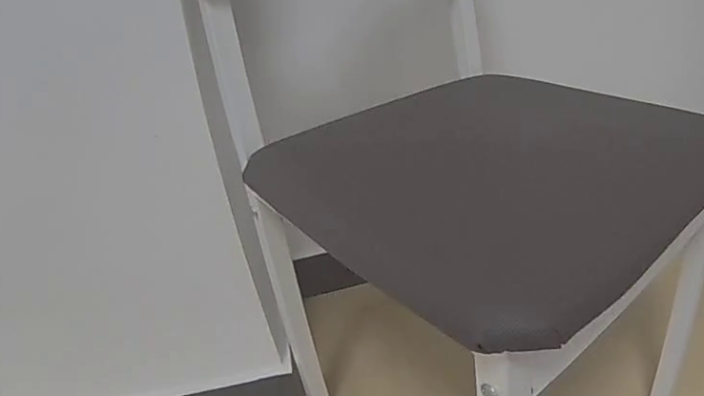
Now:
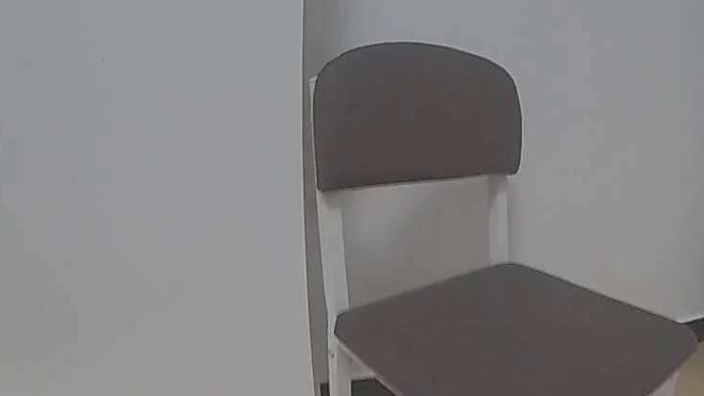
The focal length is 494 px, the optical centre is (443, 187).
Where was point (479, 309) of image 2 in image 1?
[440, 124]
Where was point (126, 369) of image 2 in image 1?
[19, 276]
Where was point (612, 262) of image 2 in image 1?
[616, 86]
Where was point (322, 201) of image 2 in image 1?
[204, 0]
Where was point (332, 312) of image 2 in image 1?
[242, 153]
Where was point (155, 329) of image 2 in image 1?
[36, 218]
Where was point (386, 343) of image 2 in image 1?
[303, 177]
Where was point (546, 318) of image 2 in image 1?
[534, 124]
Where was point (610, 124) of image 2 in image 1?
out of view
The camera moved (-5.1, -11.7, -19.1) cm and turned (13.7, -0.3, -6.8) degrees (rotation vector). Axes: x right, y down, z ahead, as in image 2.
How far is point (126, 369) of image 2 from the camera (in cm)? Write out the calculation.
In image 1: (19, 276)
Lens distortion: too large to triangulate
Estimated depth ≈ 64.5 cm
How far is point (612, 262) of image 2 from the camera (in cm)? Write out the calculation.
In image 1: (616, 86)
Lens distortion: too large to triangulate
Estimated depth ≈ 120.7 cm
